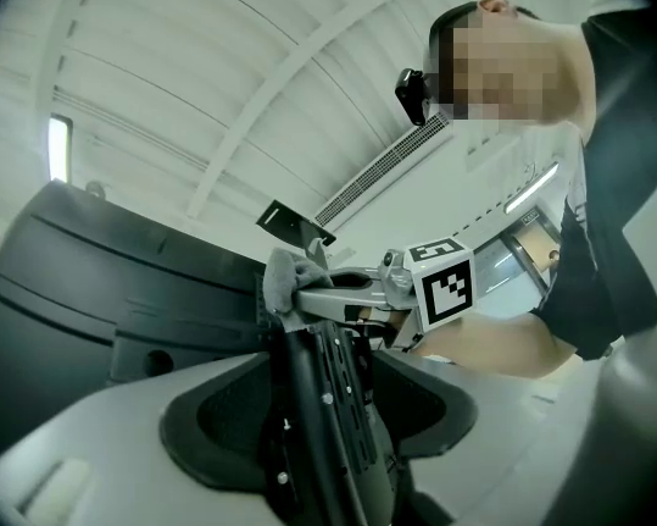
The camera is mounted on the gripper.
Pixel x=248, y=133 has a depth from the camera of 113 cm.
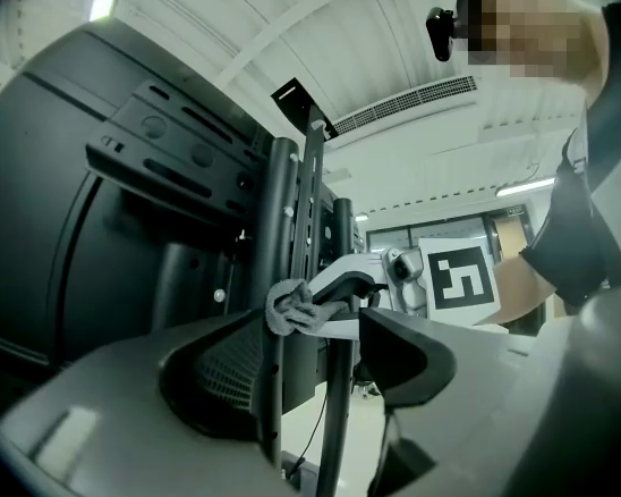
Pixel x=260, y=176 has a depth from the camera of 24 cm.
